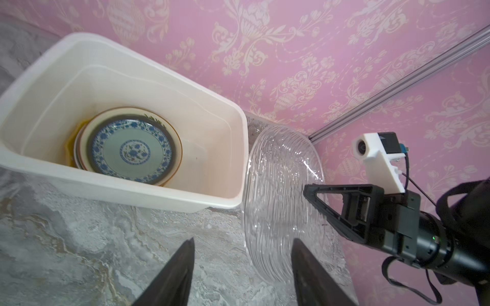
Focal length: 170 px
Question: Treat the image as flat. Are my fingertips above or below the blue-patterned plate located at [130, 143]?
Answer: In the image, the fingertips are below the blue-patterned plate located at [130, 143].

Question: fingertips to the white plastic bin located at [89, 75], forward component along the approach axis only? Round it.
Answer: Still 11 in.

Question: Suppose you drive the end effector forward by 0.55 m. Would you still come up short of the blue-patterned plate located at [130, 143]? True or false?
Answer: False.

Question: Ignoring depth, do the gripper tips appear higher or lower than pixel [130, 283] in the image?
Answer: In the image, the gripper tips appear higher than pixel [130, 283].

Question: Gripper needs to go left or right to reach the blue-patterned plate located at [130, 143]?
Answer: I'd say left.

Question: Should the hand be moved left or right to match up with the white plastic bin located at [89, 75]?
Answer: Left, I think.

